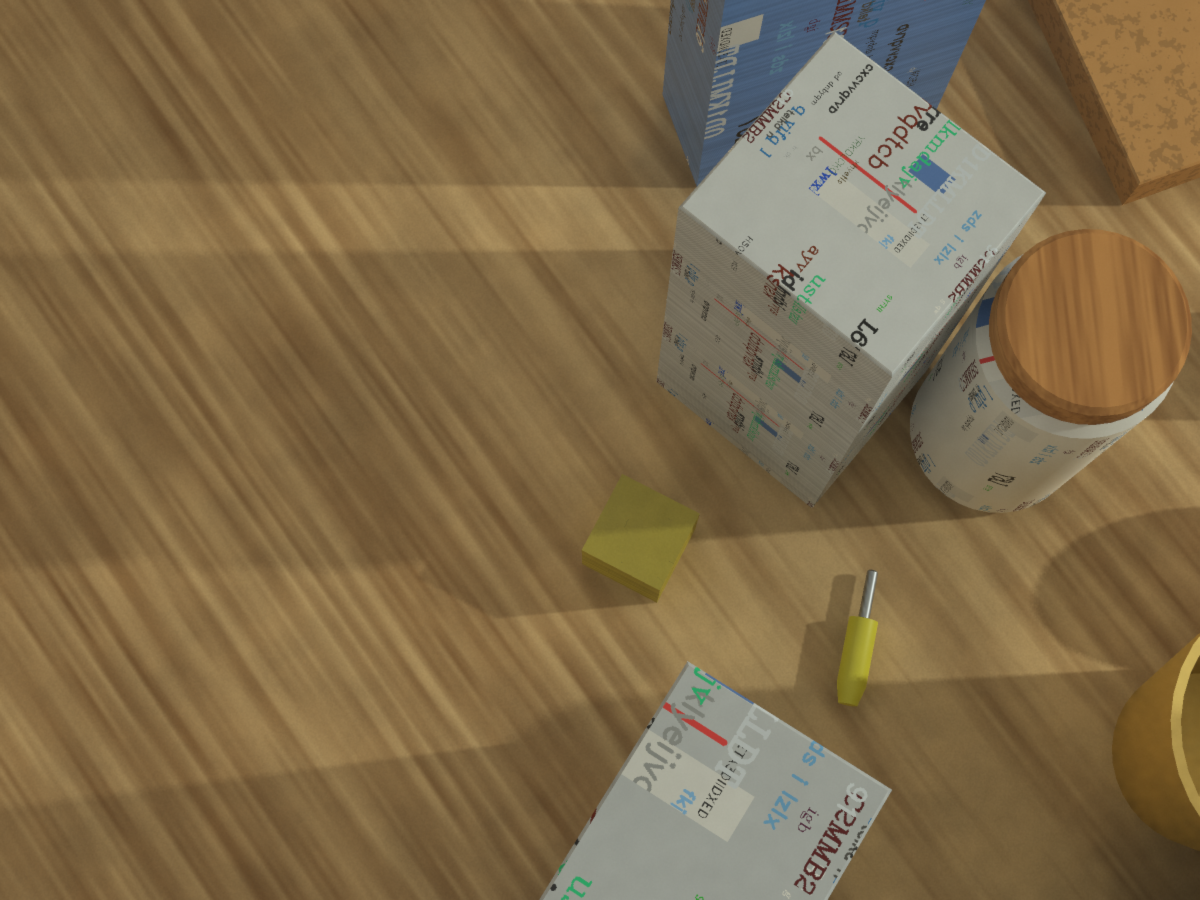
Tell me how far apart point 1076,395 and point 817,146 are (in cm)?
10.5

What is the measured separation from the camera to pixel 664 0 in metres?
0.70

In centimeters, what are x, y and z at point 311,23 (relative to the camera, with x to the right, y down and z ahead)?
(-11.1, -16.4, 69.6)

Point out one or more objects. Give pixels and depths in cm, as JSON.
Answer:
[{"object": "cube", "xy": [639, 538], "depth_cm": 62.1}, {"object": "box", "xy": [830, 265], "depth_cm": 48.2}]

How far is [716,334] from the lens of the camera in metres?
0.56

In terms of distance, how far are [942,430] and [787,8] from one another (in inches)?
5.90

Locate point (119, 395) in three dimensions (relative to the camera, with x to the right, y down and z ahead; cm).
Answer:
(-17.6, -2.0, 66.3)

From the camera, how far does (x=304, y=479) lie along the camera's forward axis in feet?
2.15

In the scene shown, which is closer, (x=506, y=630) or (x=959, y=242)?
(x=959, y=242)

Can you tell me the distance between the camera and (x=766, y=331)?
0.52 metres

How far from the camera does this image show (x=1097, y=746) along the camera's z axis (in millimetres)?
635

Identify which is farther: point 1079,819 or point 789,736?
point 1079,819

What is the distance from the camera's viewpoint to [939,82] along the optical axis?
65.9 centimetres

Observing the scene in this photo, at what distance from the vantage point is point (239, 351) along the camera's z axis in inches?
26.24

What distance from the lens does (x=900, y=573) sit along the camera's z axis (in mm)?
649

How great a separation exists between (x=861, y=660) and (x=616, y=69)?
24.2 cm

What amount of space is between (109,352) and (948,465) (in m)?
0.31

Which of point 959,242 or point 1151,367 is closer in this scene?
point 959,242
